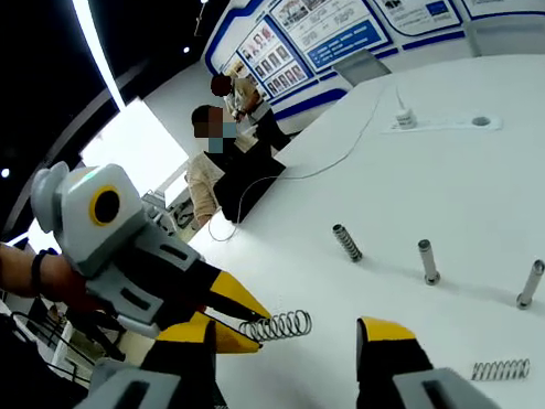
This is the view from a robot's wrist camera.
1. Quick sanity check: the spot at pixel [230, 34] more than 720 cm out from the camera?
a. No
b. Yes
a. No
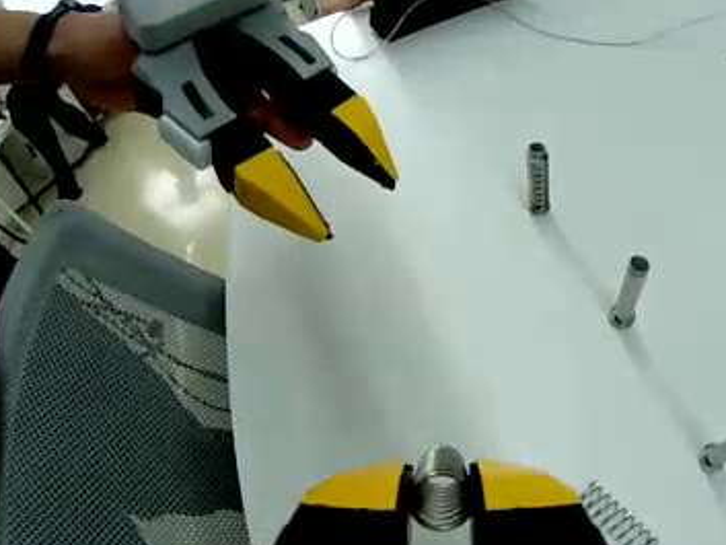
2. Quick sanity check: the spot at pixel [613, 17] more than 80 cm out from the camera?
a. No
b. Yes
a. No
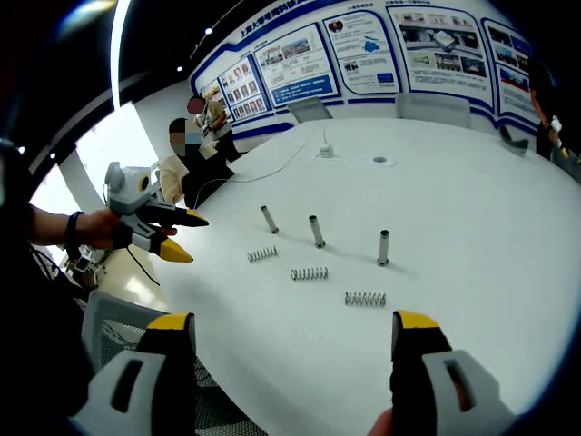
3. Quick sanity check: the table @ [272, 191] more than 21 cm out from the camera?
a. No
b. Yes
b. Yes
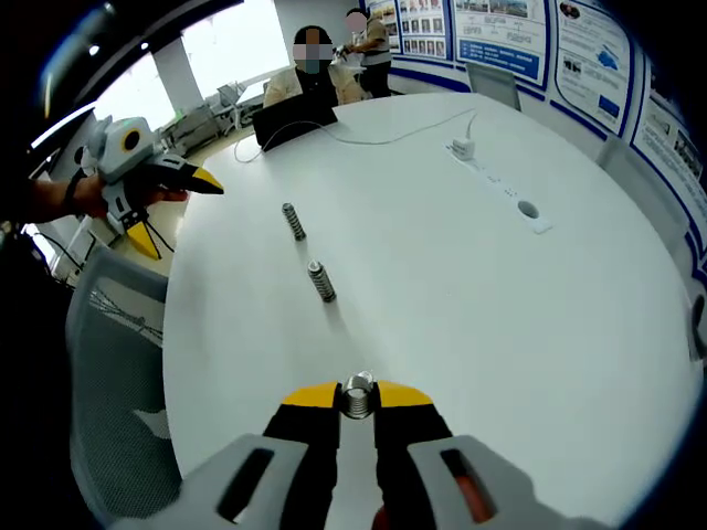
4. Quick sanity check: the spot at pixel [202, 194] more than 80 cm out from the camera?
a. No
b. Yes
a. No
